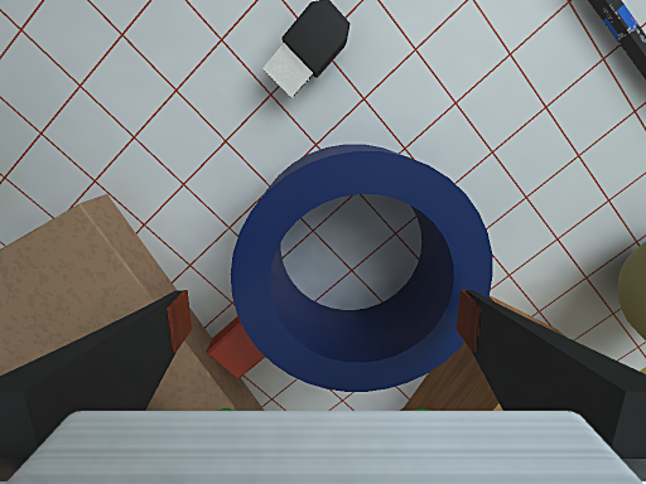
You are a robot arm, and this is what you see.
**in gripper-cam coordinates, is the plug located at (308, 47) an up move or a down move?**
up

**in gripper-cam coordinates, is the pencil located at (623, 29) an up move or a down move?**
up

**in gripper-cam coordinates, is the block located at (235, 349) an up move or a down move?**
down

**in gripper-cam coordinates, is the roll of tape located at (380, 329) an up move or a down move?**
down

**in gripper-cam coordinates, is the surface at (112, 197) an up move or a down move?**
up

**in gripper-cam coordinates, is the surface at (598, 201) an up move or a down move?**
up

